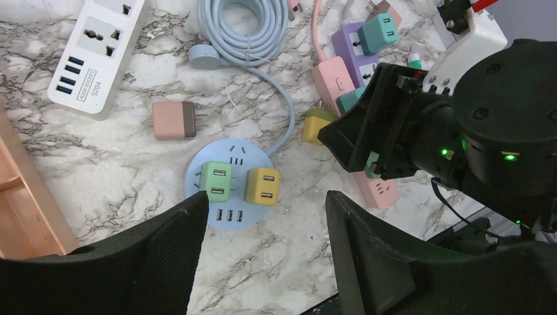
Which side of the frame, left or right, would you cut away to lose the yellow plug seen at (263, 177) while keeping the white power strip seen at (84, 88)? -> Right
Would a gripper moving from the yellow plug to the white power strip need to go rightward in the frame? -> No
